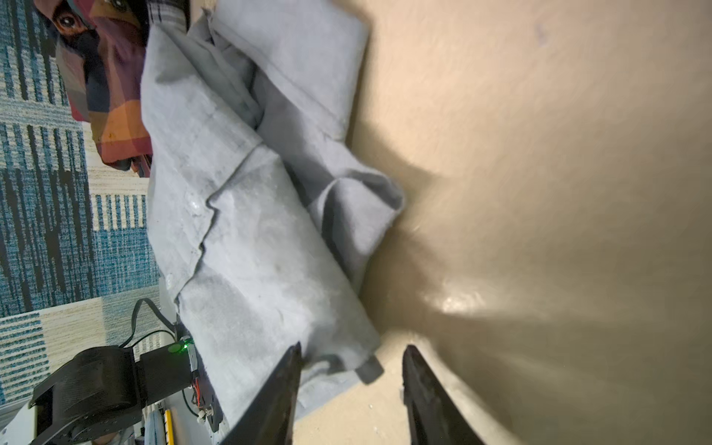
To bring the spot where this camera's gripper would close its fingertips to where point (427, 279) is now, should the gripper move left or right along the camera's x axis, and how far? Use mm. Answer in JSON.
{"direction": "right", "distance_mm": 31}

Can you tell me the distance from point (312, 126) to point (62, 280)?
678 mm

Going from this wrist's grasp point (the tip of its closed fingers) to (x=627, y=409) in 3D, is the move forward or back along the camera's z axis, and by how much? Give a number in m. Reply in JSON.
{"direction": "back", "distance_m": 0.029}

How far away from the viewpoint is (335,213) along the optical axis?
0.363 feet

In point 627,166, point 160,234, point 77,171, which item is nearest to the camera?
point 627,166

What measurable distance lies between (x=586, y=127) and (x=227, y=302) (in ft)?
0.575

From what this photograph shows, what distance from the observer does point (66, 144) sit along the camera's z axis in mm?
440

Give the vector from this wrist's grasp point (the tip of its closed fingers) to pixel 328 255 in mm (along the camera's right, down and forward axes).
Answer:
(-9, -36, 12)

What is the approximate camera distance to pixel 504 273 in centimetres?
8.2

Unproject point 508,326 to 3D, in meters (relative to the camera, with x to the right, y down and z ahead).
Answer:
(0.051, 0.033, 0.083)

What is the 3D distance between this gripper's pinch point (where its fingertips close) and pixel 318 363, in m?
0.015

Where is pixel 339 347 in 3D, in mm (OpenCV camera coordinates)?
(-5, 47, 99)

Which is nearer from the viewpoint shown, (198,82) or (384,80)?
(384,80)

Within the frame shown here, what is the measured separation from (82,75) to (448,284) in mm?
412

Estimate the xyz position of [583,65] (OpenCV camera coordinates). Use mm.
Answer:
(59, -37, 64)

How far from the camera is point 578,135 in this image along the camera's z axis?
6.6cm

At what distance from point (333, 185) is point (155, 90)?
11.3cm

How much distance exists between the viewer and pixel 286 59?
121mm

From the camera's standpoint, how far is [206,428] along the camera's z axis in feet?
1.232

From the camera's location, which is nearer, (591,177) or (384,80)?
(591,177)

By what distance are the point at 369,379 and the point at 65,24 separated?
17.28 inches

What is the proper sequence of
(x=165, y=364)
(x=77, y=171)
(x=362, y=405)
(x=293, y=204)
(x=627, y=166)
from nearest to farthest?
(x=627, y=166), (x=293, y=204), (x=362, y=405), (x=165, y=364), (x=77, y=171)

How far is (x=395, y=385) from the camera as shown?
4.67 inches

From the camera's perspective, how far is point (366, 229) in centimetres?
10.3

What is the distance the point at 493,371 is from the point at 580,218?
5.5 centimetres

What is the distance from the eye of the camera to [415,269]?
0.344 feet

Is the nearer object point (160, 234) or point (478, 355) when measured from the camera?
point (478, 355)
